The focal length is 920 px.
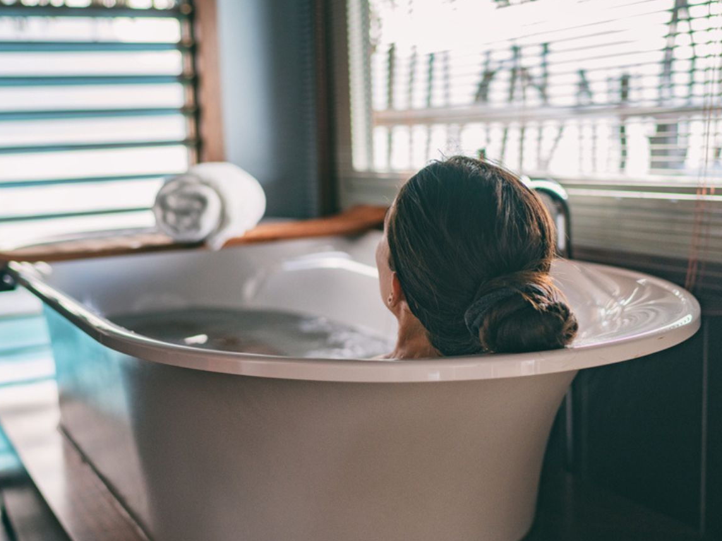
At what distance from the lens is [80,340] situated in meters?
2.06

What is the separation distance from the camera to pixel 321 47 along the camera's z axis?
3.23 m

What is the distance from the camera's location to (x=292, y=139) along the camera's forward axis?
337 centimetres

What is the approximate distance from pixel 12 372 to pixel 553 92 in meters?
1.94

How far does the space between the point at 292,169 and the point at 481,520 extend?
2106 millimetres

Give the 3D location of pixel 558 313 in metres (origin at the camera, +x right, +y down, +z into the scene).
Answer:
(0.26, 0.06, 1.21)

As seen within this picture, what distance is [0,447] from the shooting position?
2528 mm

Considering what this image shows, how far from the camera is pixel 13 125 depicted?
115 inches

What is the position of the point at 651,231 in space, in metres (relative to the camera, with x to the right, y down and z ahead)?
(0.61, -0.08, 1.92)

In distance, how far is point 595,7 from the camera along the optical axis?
202 centimetres

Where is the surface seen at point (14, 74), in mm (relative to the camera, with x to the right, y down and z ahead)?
(-1096, -621, 2891)

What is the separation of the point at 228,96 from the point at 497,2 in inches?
47.7

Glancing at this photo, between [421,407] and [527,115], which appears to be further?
[527,115]

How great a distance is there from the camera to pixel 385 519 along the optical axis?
1415 mm

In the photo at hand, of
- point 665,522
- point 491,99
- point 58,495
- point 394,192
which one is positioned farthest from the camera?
point 394,192

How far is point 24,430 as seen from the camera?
8.08 ft

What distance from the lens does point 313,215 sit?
3.40m

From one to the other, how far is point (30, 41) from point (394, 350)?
6.48 feet

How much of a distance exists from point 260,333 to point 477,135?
32.3 inches

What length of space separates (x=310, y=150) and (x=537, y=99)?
1285 millimetres

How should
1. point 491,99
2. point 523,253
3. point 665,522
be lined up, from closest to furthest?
point 523,253
point 665,522
point 491,99

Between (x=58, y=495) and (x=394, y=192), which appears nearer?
(x=58, y=495)
